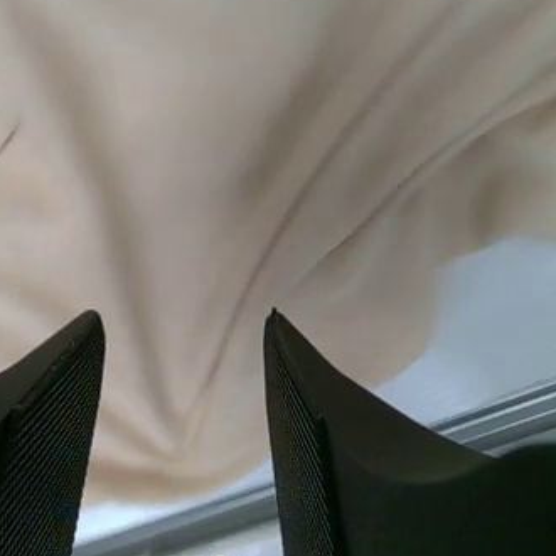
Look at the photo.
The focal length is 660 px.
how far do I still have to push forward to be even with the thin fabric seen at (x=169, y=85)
8.4 cm
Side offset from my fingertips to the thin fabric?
left 0.6 cm
